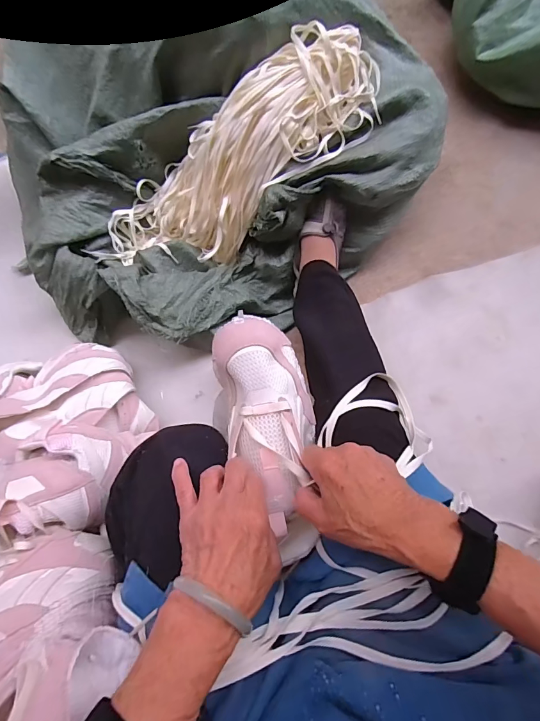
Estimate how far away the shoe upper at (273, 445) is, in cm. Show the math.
Endpoints: (276, 327), (282, 564)
True size ≈ 24.1 cm
Size in the image = √((282 − 276)² + (564 − 327)²) = 237 px
Focal length ≈ 380 px
Depth = focal length × true size / size in the image = 380 × 24.1 / 237 = 38.6 cm
